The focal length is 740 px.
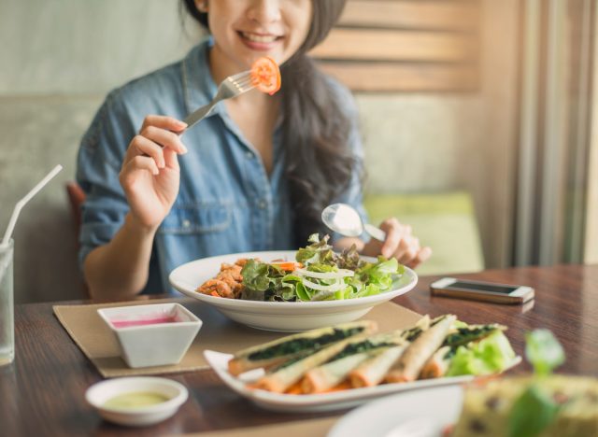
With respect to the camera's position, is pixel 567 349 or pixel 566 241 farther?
pixel 566 241

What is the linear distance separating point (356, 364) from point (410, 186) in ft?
8.43

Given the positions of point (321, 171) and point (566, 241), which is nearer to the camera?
point (321, 171)

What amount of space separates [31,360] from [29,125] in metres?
1.78

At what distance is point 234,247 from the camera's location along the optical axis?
1.97 m

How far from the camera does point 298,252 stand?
1293mm

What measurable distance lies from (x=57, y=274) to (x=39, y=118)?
22.3 inches

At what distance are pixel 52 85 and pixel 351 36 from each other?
1327 mm

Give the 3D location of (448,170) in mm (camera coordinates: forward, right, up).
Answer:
(3475, 701, 226)

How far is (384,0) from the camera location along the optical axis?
3.37 m

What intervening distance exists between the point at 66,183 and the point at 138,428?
6.59 ft

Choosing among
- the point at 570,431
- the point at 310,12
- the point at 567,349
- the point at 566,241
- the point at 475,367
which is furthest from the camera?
the point at 566,241

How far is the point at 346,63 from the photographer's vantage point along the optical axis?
3348mm

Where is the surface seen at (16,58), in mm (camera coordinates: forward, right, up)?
(2686, -1028, 583)

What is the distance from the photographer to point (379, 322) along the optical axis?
4.02 feet

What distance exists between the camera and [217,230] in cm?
195

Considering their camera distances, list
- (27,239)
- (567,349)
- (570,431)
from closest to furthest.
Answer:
1. (570,431)
2. (567,349)
3. (27,239)

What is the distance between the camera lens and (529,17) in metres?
3.38

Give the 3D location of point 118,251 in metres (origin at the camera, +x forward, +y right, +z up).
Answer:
(1.64, -0.40, -0.07)

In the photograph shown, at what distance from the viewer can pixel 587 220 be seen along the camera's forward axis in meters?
3.03

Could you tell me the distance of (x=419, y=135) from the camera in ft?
11.0

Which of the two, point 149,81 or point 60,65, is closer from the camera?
point 149,81

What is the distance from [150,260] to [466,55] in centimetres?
220
